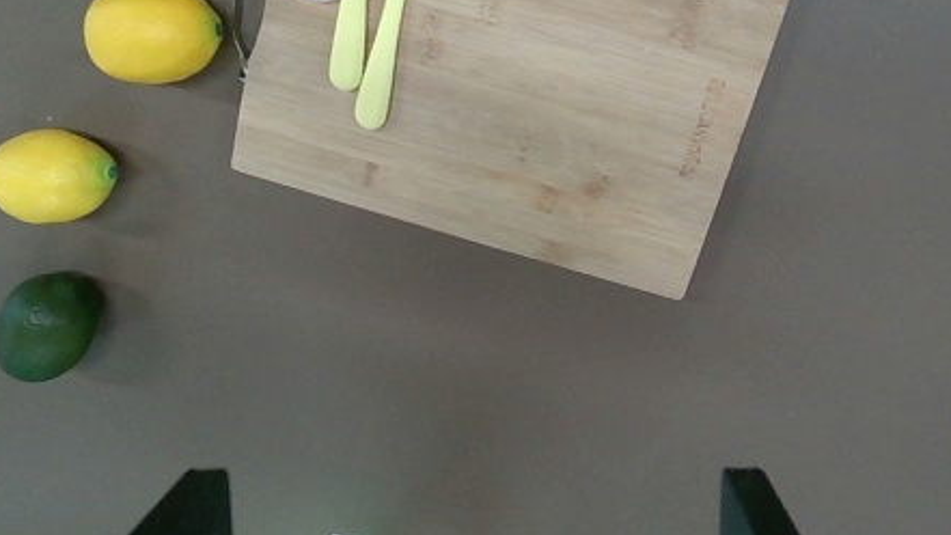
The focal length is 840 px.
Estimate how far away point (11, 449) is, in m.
0.68
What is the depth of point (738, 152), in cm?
56.1
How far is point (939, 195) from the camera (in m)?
0.56
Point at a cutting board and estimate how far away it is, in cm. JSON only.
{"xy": [589, 42], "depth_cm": 53.7}
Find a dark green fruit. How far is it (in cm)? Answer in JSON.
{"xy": [52, 313], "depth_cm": 58.3}
